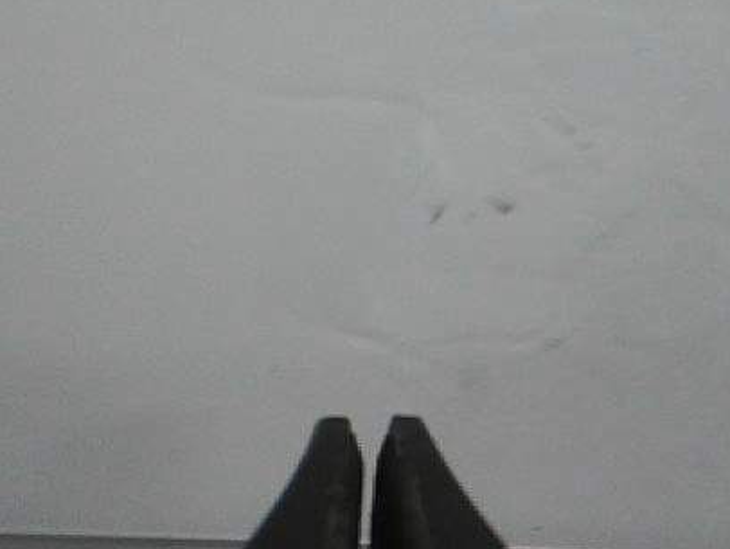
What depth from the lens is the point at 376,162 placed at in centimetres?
22.6

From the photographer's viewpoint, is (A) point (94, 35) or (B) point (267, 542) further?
(A) point (94, 35)

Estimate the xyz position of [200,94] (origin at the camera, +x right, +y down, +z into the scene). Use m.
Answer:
(-0.040, -0.044, 0.216)

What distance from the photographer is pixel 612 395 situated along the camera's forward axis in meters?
0.261

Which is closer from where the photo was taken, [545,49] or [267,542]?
[267,542]

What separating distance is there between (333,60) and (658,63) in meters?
0.080

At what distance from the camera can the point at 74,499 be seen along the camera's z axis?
27.2 cm

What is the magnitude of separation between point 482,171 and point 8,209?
0.122 meters

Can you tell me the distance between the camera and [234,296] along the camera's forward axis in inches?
9.52

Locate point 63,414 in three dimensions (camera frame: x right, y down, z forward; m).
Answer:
(-0.086, 0.040, 0.257)

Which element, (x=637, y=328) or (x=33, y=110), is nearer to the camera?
(x=33, y=110)

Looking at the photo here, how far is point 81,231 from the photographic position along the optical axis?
0.231 m

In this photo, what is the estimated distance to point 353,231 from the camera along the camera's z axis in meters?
0.234

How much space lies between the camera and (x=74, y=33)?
208 millimetres

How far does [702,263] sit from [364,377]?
0.323 feet

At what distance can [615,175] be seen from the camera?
9.02 inches

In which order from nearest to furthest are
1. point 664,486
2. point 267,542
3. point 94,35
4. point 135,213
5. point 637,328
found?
point 267,542 < point 94,35 < point 135,213 < point 637,328 < point 664,486

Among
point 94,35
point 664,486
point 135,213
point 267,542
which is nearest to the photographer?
point 267,542

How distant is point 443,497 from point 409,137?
14.3 centimetres

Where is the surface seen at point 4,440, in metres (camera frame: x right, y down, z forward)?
(-0.104, 0.047, 0.261)

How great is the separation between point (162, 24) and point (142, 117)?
0.94 inches

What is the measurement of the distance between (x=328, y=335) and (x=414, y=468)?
0.152 meters

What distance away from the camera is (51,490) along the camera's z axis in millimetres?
270
